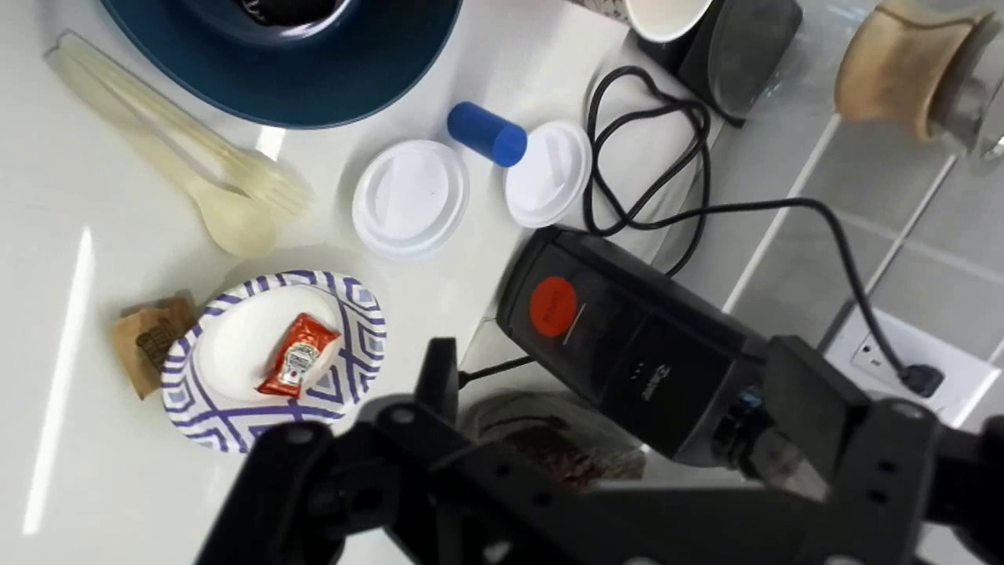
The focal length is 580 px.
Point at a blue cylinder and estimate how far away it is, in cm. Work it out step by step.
Location: (486, 132)
Edges: (476, 152), (497, 115)
Span in the image = √((497 − 476)² + (152 − 115)²) = 43 px
Real span ≈ 2.8 cm
Depth = focal length × real span / span in the image = 580 × 2.8 / 43 = 37.8 cm
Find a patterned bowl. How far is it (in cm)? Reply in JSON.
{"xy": [221, 418], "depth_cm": 40.8}
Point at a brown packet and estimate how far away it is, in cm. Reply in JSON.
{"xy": [147, 330], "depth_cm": 35.7}
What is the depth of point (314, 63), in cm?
32.9
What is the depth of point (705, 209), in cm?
58.1
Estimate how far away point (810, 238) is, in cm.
56.0
